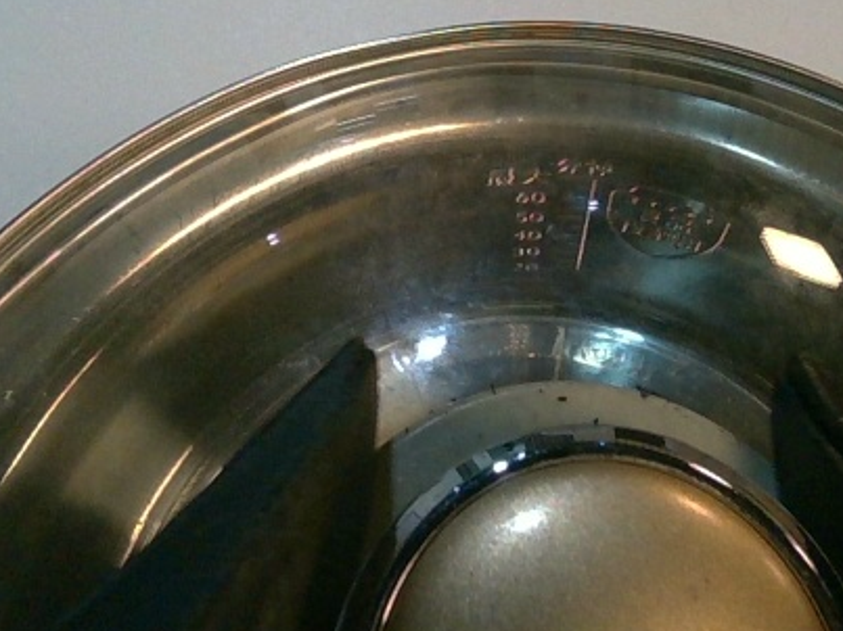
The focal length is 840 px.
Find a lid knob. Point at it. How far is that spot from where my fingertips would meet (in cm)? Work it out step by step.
Where the fingertips would meet: pixel (569, 380), depth ≈ 10.2 cm
Lid knob: pixel (590, 579), depth ≈ 7.7 cm
Ahead = object depth - fingertip depth = 7.7 - 10.2 = -2.5 cm
Right of the fingertips ≈ 0.0 cm
Down from the fingertips ≈ 1.3 cm
Total distance = sqrt(ahead^2 + right^2 + down^2) = sqrt((-2.5)^2 + 0.0^2 + 1.3^2) = 2.8 cm
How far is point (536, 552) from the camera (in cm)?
7.8
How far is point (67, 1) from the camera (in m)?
0.387
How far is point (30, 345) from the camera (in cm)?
14.3
